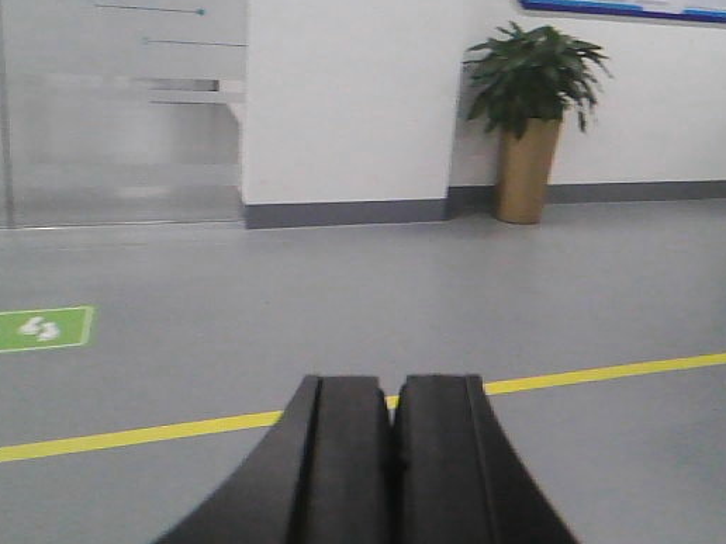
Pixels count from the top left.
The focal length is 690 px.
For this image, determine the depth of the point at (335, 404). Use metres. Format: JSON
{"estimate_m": 0.12}

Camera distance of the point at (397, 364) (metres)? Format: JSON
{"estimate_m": 2.02}

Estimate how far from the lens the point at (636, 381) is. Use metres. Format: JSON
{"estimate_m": 2.00}

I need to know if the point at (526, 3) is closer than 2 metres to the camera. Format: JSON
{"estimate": false}

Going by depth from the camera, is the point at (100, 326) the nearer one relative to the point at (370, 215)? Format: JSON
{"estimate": true}

